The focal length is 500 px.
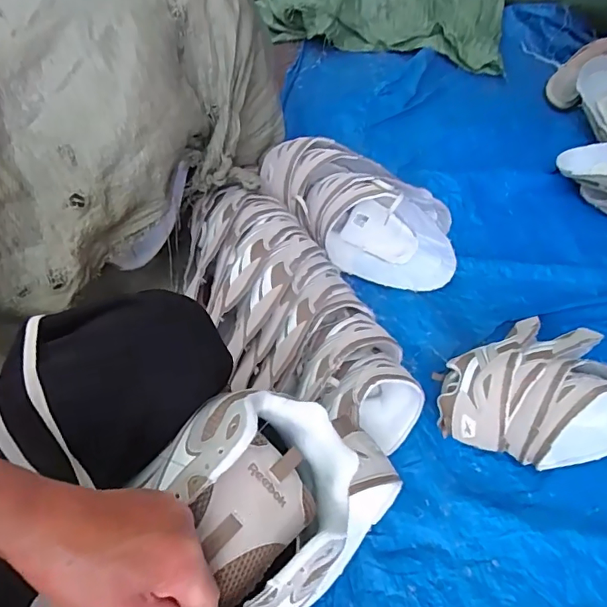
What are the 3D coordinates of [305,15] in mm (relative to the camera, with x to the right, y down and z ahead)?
(6, -722, 1255)

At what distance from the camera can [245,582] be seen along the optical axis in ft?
1.014

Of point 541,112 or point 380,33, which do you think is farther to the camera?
point 380,33

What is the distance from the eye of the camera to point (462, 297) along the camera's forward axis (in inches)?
35.03

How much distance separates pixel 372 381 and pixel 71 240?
1.346 ft

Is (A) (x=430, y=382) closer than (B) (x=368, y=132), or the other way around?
(A) (x=430, y=382)

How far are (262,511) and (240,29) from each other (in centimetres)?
66.5

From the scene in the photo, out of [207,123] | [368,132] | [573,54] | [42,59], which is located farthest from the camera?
[573,54]

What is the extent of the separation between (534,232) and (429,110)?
0.403 meters

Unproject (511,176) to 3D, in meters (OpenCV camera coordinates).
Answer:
(0.444, -0.271, 1.067)

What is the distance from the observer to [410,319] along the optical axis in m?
0.851

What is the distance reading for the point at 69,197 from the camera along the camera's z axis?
609mm

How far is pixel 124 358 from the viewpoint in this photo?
0.328 meters

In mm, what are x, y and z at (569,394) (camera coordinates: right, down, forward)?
(332, 114, 623)

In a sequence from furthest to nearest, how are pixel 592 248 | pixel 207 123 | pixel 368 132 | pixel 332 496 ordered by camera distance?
pixel 368 132 > pixel 592 248 > pixel 207 123 > pixel 332 496

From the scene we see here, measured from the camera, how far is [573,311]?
0.863m

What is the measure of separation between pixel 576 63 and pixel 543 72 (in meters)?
0.128

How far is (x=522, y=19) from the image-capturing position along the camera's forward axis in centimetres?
135.1

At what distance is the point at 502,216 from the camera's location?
39.95 inches

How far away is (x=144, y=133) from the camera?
0.609 metres

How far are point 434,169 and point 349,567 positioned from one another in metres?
0.779

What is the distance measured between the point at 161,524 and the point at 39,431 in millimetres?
116

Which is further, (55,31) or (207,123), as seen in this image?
(207,123)
